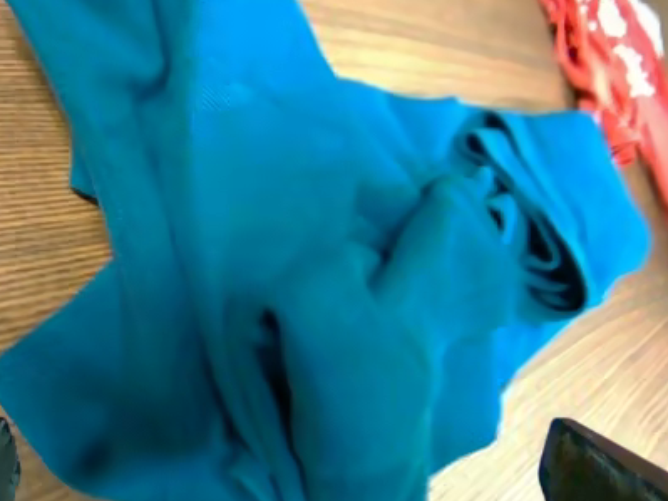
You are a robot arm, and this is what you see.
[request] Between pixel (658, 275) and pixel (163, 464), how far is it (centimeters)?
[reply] 61 centimeters or so.
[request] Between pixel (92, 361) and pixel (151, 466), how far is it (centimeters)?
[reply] 4 centimeters or so.
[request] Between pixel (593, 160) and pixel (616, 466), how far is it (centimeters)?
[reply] 34 centimeters or so.
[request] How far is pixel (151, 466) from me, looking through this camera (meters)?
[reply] About 0.16 meters from the camera.
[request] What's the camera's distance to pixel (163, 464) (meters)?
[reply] It's roughly 0.16 meters from the lens.
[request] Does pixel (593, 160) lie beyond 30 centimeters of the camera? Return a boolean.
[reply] True
